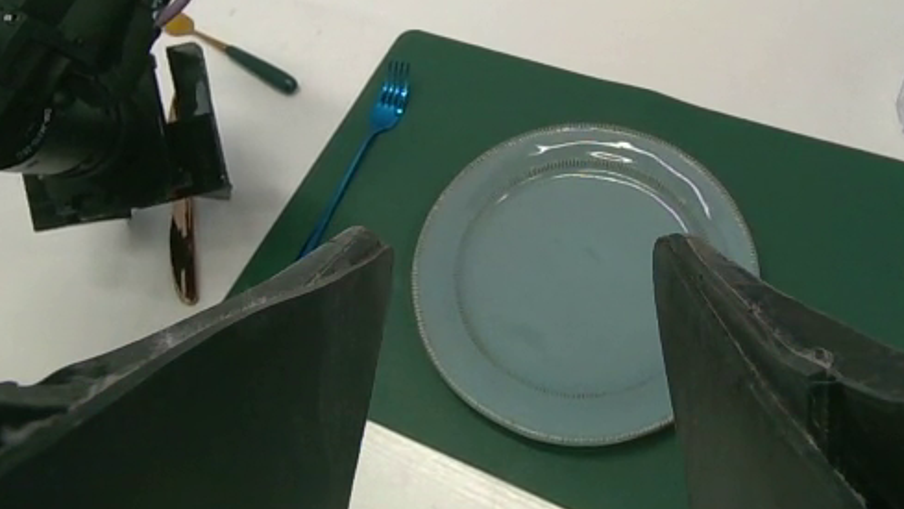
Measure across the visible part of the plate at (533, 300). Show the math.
True span ≈ 21.9 cm
Opposite edges: (491, 419), (652, 138)
Apparent span = √((652 - 491)² + (419 - 138)²) = 324 px
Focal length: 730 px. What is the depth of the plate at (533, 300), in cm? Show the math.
Distance from the camera = focal length · true span / apparent span = 730 · 21.9 / 324 = 49.3 cm
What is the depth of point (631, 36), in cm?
60.2
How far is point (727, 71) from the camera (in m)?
0.57
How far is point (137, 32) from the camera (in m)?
0.37
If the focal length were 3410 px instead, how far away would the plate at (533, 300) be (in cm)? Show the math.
Distance from the camera = focal length · true span / apparent span = 3410 · 21.9 / 324 = 230.5 cm
